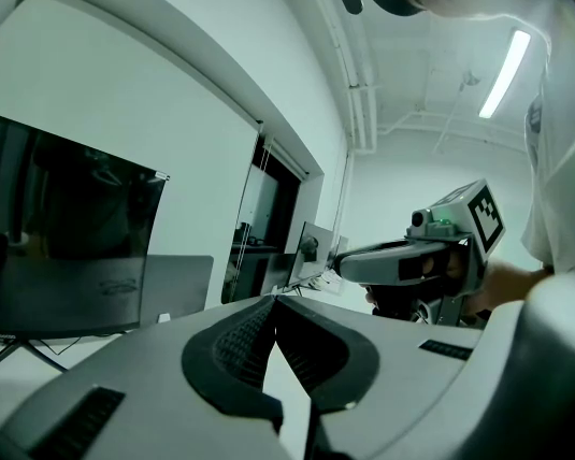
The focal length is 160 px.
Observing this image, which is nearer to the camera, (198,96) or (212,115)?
(198,96)

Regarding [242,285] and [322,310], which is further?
[242,285]

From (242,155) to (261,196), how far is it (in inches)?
19.97

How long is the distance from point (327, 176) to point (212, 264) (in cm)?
166.0

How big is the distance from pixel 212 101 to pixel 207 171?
1.169 ft

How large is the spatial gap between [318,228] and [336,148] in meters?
1.616

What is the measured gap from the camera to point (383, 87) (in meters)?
1.999

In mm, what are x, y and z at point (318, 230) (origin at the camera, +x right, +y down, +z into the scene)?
(209, 5, 1079)

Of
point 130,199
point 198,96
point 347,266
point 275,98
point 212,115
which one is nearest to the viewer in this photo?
point 347,266

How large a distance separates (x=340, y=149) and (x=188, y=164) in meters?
2.328

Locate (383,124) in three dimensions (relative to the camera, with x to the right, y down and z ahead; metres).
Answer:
(1.934, -2.047, 2.603)

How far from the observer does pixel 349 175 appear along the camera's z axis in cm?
281.3

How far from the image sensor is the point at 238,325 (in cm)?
7.0

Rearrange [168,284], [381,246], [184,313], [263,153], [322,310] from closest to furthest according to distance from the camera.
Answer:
[322,310] → [381,246] → [168,284] → [184,313] → [263,153]

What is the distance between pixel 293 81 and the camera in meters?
0.892

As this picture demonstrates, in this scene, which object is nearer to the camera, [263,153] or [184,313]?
[184,313]

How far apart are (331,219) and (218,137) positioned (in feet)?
6.896

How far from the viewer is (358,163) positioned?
2.932 m

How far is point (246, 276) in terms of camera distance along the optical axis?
50.72 inches

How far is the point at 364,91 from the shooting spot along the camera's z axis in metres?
1.626

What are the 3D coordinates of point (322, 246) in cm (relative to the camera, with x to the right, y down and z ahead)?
(27.0, 12.8, 122.8)

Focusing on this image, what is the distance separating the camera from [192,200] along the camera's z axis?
66.7 centimetres

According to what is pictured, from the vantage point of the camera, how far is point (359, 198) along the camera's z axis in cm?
288.7
